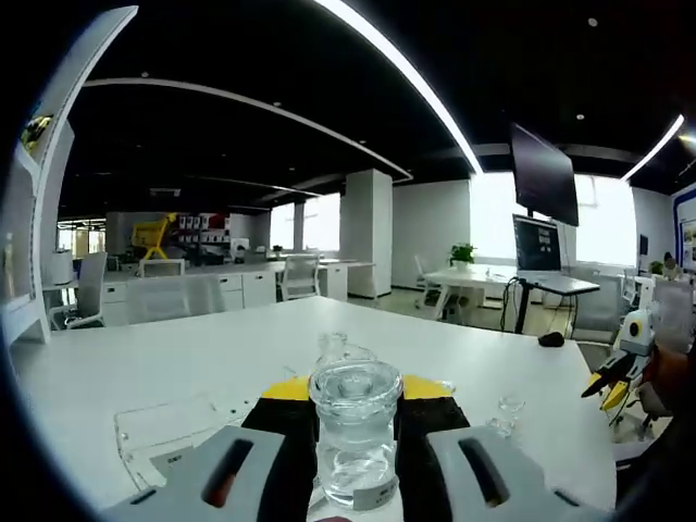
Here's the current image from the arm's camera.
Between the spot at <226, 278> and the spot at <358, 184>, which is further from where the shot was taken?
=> the spot at <358, 184>
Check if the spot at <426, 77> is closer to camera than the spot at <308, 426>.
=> no
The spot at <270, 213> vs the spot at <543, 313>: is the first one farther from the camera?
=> yes
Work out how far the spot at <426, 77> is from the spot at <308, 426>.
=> 2.38 meters
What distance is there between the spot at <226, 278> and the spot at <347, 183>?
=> 3.34 meters
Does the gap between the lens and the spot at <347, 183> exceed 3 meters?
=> yes
